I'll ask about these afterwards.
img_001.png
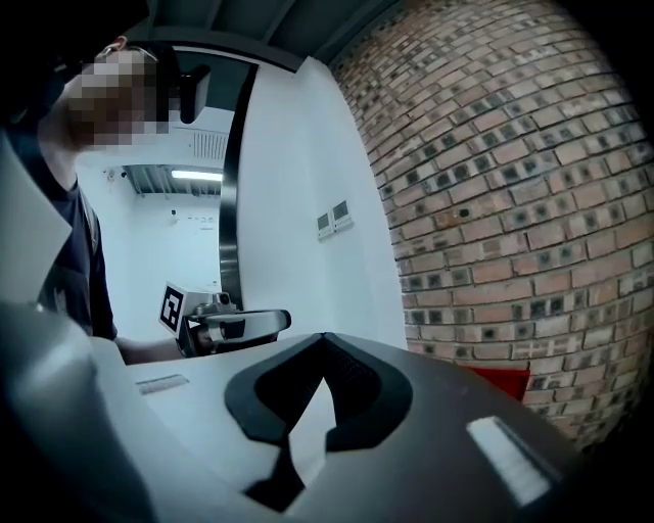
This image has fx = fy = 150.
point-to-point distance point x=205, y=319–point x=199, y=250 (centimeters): 360.0
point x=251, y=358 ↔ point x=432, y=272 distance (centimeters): 53.7
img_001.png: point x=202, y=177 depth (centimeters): 208.1
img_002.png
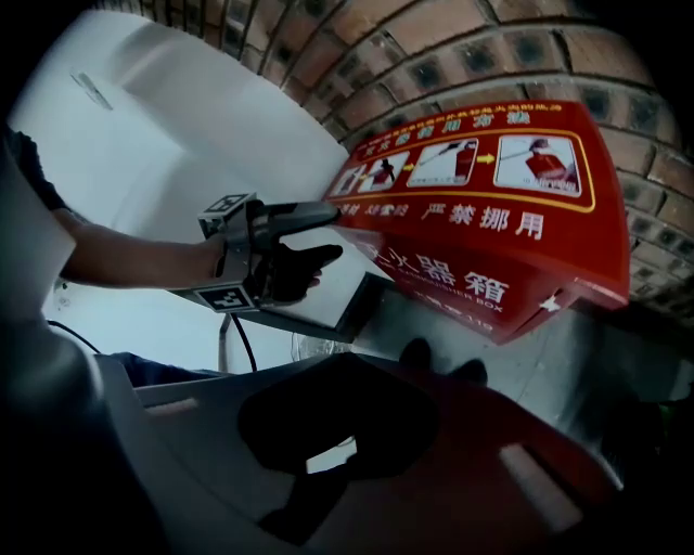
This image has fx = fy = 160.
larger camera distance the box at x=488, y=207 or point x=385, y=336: point x=385, y=336
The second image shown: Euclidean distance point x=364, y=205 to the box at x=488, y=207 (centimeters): 13.1
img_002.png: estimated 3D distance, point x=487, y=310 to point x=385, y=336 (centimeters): 55.6
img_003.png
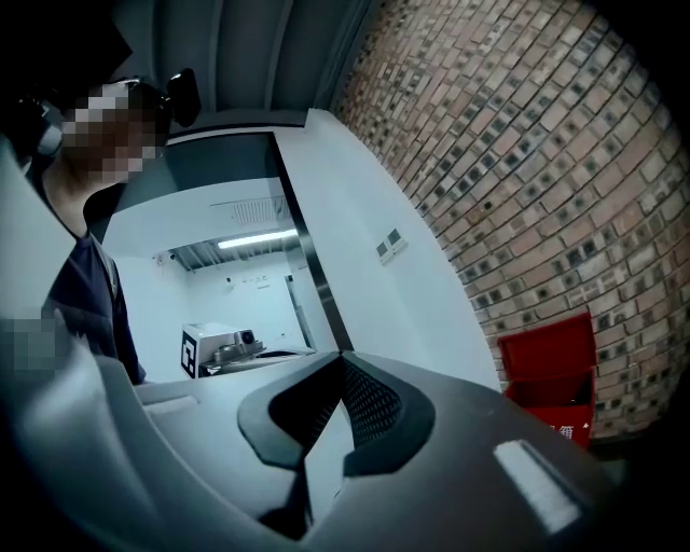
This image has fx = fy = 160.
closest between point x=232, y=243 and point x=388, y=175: point x=388, y=175
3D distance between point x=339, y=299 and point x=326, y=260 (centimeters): 16.9
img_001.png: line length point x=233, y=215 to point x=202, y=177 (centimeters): 281.6
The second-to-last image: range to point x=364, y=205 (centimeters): 18.8
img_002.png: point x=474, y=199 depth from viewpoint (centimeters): 9.5
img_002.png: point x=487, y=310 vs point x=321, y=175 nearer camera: point x=487, y=310
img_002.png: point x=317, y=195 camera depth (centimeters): 36.0
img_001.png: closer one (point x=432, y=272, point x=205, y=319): point x=205, y=319
